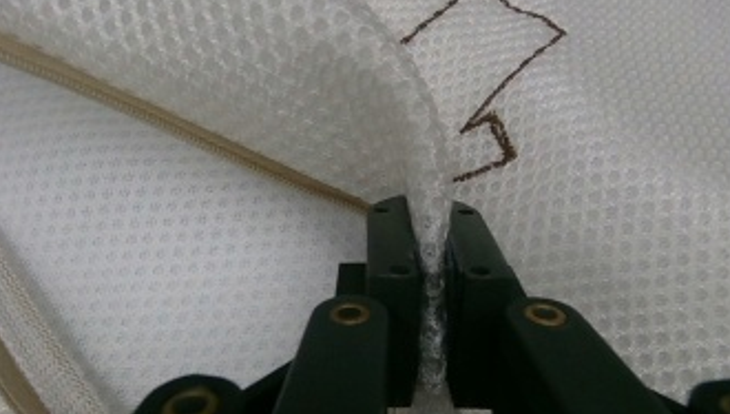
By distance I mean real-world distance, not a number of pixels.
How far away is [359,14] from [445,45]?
0.093 metres

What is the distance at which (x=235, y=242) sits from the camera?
162 mm

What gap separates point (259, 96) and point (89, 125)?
0.079m

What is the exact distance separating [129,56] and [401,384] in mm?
112

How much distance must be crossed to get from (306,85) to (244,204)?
0.059 meters

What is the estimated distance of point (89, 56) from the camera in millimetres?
136

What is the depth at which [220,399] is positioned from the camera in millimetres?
61

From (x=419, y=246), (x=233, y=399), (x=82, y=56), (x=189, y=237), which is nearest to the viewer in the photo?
(x=233, y=399)

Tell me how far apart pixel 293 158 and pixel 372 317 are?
9.0 cm

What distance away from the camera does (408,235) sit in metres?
0.095

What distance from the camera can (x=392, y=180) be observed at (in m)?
0.128

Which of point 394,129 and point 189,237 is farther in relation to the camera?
point 189,237

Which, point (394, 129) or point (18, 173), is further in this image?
point (18, 173)

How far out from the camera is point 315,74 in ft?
0.389

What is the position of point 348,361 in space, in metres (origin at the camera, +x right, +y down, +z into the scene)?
(-0.002, 0.021, 0.064)

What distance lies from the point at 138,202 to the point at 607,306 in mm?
157

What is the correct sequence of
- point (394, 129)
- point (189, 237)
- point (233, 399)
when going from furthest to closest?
point (189, 237), point (394, 129), point (233, 399)

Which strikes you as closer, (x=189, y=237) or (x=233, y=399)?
(x=233, y=399)

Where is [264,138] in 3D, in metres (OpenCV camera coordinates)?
(-0.030, -0.021, 0.148)

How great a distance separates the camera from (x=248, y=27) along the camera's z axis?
0.376ft

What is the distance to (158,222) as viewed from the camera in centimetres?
16.4

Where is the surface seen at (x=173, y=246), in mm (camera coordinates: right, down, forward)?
(-63, 13, 160)

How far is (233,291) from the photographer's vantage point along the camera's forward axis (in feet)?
0.503
